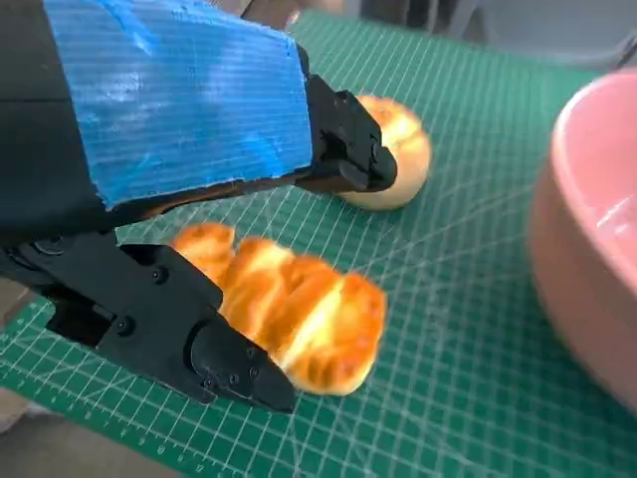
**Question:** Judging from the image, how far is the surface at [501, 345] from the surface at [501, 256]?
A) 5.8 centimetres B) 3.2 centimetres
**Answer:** A

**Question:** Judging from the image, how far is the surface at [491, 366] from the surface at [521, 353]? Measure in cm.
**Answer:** 1.9 centimetres

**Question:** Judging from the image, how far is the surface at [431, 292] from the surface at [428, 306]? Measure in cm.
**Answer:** 1.0 centimetres

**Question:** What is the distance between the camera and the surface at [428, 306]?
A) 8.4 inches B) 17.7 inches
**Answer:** A

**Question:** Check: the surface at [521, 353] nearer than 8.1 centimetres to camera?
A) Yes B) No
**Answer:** B

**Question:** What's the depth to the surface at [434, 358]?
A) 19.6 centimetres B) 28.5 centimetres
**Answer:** A

